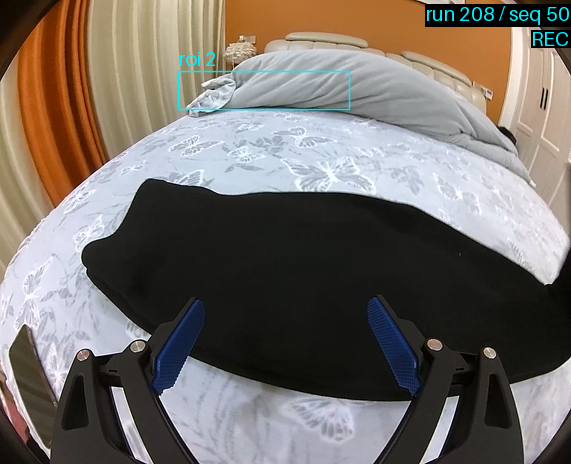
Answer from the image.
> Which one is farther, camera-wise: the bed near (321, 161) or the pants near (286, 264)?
bed
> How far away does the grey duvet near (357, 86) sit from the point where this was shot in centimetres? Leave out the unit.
56.5
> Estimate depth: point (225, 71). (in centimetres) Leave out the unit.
155.4
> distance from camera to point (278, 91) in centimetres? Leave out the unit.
61.1
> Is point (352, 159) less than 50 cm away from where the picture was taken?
yes
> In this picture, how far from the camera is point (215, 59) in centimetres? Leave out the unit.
140.1
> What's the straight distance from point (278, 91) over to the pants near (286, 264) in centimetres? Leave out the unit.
66.6
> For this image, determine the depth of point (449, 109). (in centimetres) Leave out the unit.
53.8
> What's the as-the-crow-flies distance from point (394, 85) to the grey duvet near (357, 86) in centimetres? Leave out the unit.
13.1
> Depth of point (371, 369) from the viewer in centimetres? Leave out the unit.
13.4
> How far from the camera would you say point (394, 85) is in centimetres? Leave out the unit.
53.1
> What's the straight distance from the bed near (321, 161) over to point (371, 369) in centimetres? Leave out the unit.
33.7
